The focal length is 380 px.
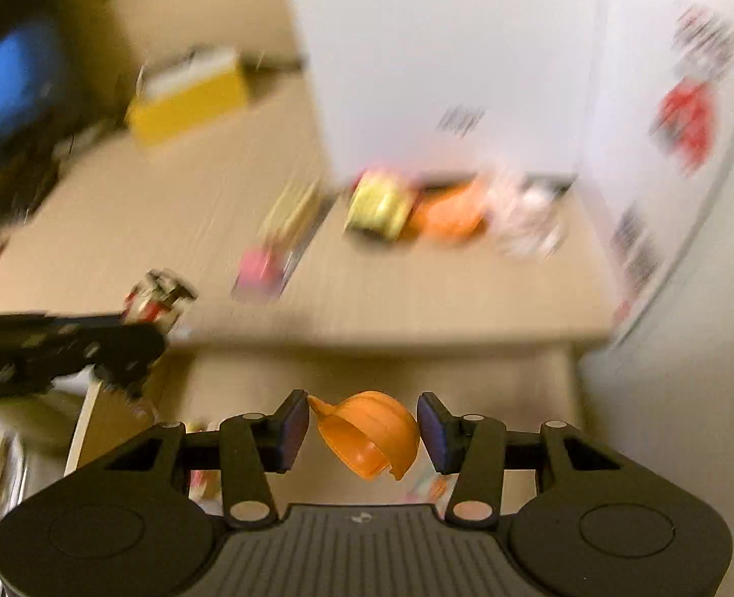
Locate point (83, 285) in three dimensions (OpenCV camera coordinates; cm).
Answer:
(-32.0, -1.9, 33.9)

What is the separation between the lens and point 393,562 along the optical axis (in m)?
0.045

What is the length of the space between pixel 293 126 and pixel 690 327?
47.5 cm

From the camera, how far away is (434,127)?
0.835 ft

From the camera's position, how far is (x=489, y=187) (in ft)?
0.870

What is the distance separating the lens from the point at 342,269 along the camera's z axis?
289 millimetres

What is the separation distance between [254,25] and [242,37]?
34 millimetres

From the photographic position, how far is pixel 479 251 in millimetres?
279

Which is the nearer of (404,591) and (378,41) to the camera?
(404,591)

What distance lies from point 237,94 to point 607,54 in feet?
1.608

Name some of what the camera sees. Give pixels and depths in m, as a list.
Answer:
- small orange helmet [370,432]: 0.122 m

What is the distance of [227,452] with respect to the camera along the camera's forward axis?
74mm

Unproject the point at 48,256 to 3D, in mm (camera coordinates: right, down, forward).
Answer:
(-456, -66, 395)

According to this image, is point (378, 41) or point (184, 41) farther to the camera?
point (184, 41)

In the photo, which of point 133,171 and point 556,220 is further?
point 133,171

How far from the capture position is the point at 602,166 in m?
0.220

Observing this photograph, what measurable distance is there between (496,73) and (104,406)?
0.434m

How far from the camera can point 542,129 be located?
241mm
